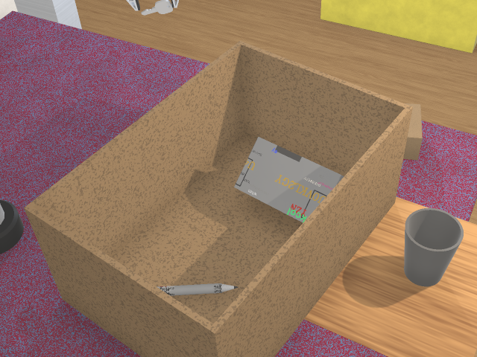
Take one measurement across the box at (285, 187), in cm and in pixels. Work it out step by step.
True span ≈ 7.4 cm
Opposite edges: (276, 208), (301, 156)
Span in pixels = √((301 − 276)² + (208 − 156)²) = 58 px
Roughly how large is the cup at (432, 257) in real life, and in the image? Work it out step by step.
True span ≈ 9.5 cm
Opposite edges: (432, 285), (434, 208)
Span in pixels = √((434 − 432)² + (285 − 208)²) = 77 px
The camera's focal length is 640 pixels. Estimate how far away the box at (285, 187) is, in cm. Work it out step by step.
Depth = focal length × true span / span in pixels = 640 × 7.4 / 58 = 81.7 cm
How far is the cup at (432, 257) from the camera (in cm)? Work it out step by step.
Depth = focal length × true span / span in pixels = 640 × 9.5 / 77 = 79.0 cm
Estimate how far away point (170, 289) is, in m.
0.785
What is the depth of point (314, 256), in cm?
70.0
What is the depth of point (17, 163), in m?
0.981
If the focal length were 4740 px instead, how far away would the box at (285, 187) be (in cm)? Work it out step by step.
Depth = focal length × true span / span in pixels = 4740 × 7.4 / 58 = 604.8 cm
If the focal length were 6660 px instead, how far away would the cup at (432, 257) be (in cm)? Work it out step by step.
Depth = focal length × true span / span in pixels = 6660 × 9.5 / 77 = 821.7 cm
